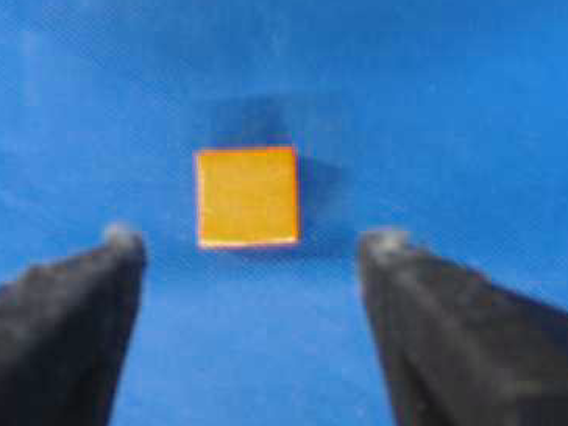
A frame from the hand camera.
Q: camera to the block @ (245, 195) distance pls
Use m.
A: About 0.262 metres from the camera.
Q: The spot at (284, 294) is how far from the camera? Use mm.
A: It's about 284 millimetres away.
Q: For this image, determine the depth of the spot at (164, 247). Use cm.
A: Somewhere near 28.5 centimetres.
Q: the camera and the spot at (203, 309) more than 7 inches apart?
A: yes
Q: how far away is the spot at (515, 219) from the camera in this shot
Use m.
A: Roughly 0.284 metres.
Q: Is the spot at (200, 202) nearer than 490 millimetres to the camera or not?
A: yes
